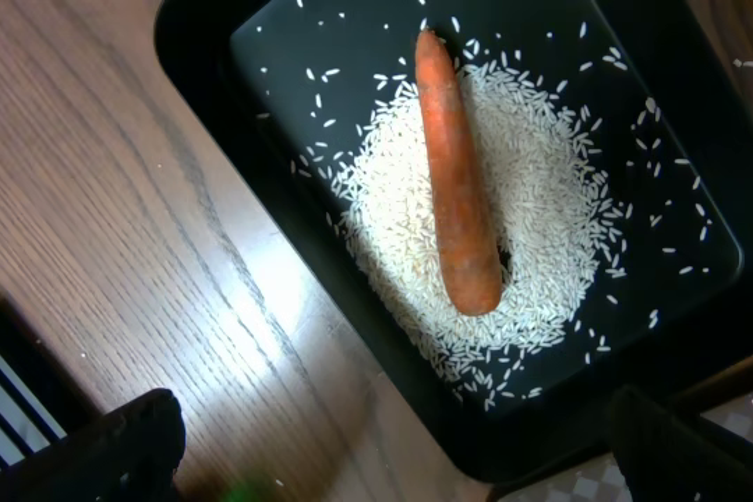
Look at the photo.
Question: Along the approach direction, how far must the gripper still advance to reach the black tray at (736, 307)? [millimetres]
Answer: 117

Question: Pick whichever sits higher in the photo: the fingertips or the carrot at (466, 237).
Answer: the carrot at (466, 237)

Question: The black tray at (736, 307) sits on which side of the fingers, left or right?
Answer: right

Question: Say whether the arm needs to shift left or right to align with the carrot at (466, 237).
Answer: right

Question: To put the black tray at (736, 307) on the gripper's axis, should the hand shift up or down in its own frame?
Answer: down

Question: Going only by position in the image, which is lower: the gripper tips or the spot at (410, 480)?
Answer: the spot at (410, 480)

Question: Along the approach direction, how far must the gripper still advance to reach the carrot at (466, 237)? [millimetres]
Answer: 121

